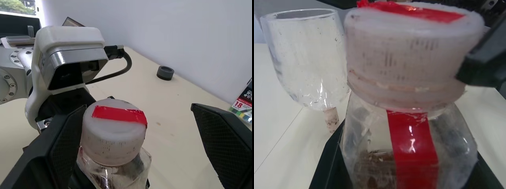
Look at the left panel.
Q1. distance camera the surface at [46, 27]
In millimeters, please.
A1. 101 millimeters

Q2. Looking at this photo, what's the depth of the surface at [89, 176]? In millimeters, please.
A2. 102 millimeters

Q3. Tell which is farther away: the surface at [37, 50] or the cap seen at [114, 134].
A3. The surface at [37, 50]

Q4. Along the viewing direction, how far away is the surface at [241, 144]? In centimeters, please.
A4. 6.1 centimeters

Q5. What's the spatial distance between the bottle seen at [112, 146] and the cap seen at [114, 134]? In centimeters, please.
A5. 0.7 centimeters

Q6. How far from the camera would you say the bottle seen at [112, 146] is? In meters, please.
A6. 0.085 meters

